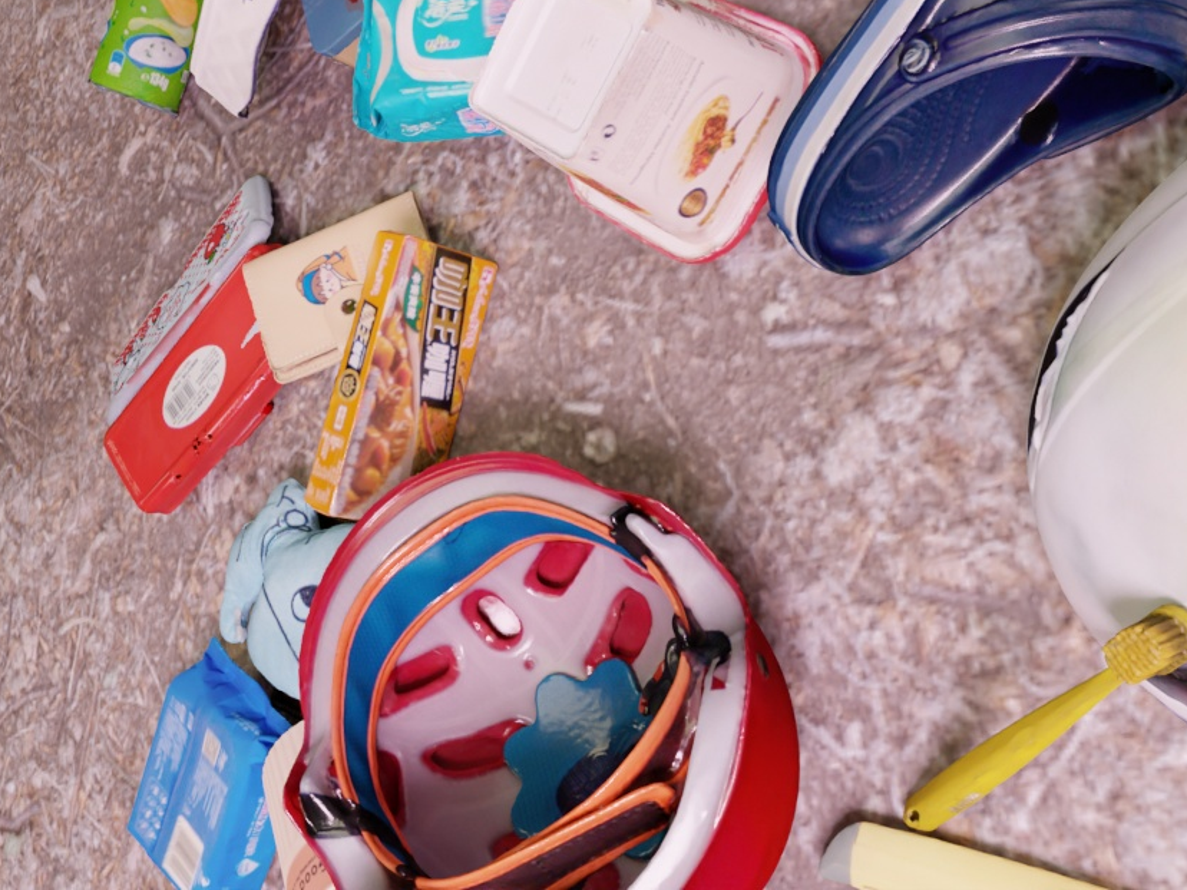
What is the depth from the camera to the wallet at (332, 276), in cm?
76.7
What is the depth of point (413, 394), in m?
0.699
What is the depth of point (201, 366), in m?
0.845
